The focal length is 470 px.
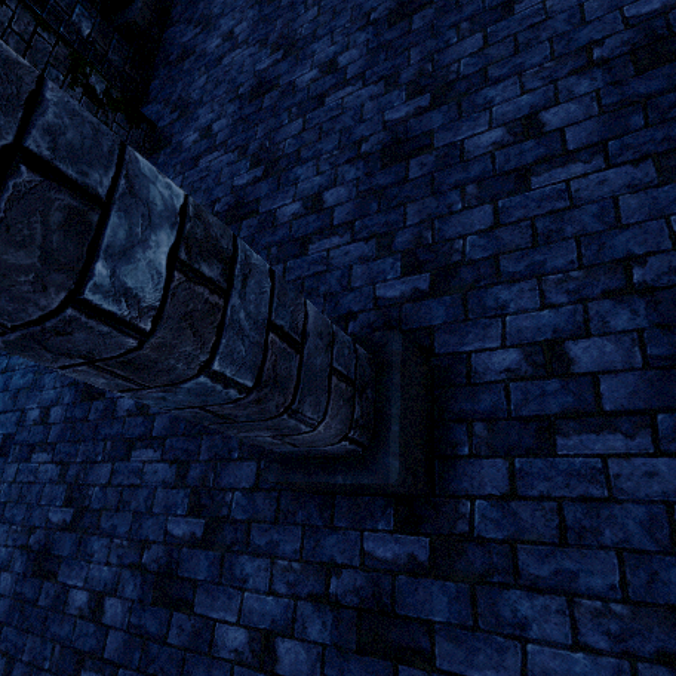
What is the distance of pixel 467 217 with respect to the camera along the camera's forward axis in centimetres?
296

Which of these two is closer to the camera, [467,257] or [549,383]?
[549,383]

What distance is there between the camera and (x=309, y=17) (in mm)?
4869

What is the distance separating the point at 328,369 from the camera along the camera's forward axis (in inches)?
71.6

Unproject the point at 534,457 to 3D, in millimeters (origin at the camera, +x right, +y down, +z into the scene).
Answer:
(891, 553, 2233)

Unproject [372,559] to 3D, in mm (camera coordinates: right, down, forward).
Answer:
(170, 1132, 2381)

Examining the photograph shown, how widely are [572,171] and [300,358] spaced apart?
2022 millimetres

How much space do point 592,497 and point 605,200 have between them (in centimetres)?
149

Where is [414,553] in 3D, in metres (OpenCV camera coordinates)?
(0.36, 1.06, 2.30)

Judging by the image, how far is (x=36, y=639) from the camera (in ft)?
10.8

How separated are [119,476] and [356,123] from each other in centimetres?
335

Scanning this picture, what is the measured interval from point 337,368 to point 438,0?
3.52m

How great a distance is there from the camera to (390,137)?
3.58m

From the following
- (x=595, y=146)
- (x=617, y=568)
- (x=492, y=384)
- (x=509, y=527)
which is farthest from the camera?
(x=595, y=146)

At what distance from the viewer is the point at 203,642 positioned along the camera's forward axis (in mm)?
2637

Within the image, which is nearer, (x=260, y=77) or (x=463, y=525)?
(x=463, y=525)

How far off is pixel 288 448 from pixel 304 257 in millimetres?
1830

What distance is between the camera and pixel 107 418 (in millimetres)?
3938

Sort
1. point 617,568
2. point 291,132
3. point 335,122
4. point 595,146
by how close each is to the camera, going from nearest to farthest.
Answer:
point 617,568 → point 595,146 → point 335,122 → point 291,132

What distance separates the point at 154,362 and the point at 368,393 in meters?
1.10

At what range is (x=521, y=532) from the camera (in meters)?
2.13

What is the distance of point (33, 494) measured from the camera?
405cm

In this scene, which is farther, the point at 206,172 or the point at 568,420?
the point at 206,172
